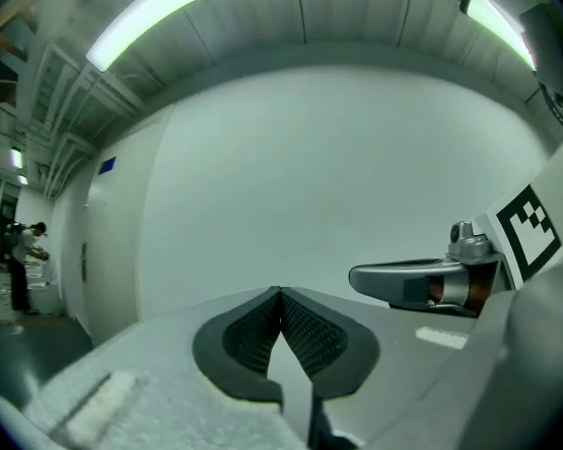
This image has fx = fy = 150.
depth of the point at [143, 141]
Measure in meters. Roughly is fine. 0.67 m
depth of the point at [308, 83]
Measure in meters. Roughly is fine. 0.54 m
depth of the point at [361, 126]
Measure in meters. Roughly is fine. 0.47 m
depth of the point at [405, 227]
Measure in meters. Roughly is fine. 0.40 m
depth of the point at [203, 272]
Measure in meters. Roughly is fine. 0.49 m
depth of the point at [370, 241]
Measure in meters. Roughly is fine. 0.42 m
